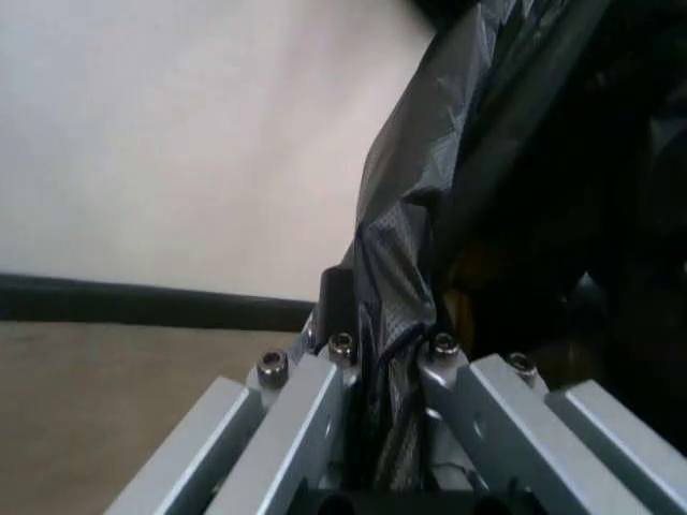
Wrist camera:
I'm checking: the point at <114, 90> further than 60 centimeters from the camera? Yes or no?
No.
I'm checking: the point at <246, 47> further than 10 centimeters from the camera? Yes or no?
Yes.
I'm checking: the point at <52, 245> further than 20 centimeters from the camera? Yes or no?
Yes.
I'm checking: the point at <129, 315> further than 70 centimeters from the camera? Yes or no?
No.
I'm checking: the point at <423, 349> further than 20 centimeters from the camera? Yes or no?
No.
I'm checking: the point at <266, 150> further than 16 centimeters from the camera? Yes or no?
Yes.
